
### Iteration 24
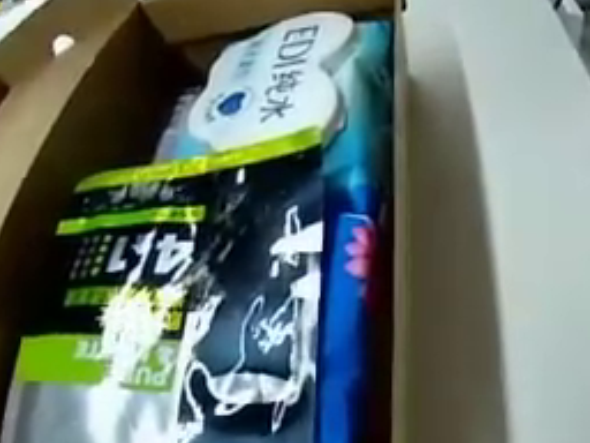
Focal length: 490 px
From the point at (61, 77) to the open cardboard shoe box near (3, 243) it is 10.2 cm.
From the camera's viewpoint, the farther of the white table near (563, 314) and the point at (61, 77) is the point at (61, 77).
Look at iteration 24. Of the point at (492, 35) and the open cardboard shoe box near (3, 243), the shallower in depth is the open cardboard shoe box near (3, 243).

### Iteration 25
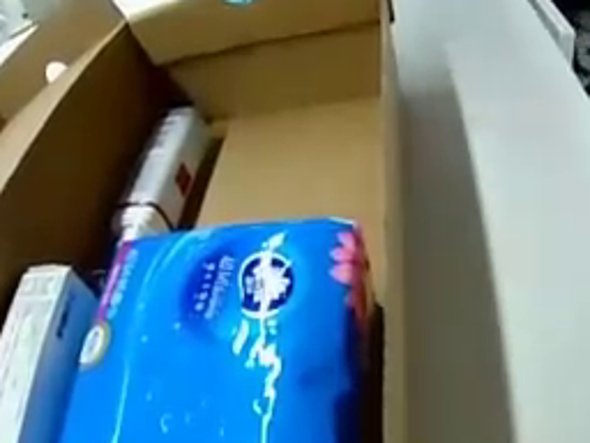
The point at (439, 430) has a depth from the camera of 15.5 cm.
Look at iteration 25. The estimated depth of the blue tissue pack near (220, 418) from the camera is 11.8 cm.
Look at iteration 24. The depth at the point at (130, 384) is 14.0 cm.
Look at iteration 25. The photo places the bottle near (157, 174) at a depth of 24.6 cm.
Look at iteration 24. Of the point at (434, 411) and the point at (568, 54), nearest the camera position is the point at (434, 411).
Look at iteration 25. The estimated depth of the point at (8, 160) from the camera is 20.6 cm.
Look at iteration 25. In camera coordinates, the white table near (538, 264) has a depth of 18.7 cm.
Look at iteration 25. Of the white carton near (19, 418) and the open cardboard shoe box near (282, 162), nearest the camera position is the white carton.
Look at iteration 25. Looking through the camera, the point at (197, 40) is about 26.9 cm away.
